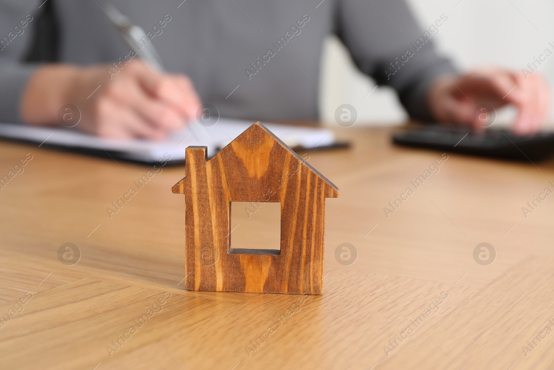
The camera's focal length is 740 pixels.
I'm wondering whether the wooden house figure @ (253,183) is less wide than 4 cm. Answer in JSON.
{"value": false}
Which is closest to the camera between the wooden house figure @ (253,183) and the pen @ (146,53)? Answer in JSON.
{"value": "wooden house figure"}
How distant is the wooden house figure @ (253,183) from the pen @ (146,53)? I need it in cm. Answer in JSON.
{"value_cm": 30.0}
